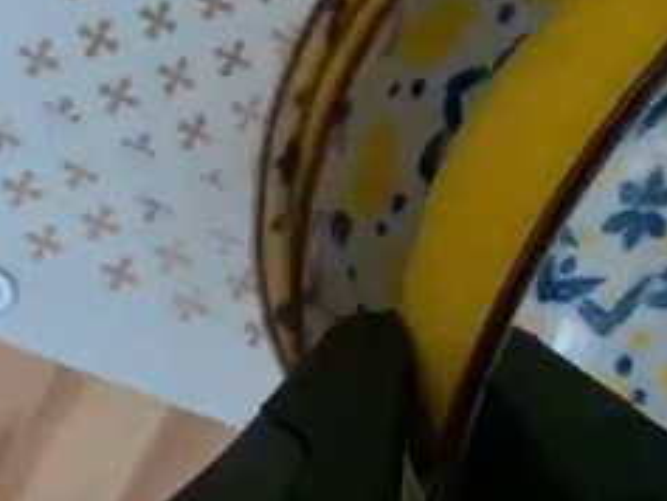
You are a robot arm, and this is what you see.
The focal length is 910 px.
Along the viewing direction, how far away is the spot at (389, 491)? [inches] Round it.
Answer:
3
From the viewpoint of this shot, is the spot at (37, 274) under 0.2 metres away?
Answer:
Yes
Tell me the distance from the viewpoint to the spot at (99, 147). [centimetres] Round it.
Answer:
17
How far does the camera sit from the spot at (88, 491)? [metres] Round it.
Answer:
0.37
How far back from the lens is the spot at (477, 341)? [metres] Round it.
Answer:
0.08
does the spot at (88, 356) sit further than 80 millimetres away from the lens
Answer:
Yes
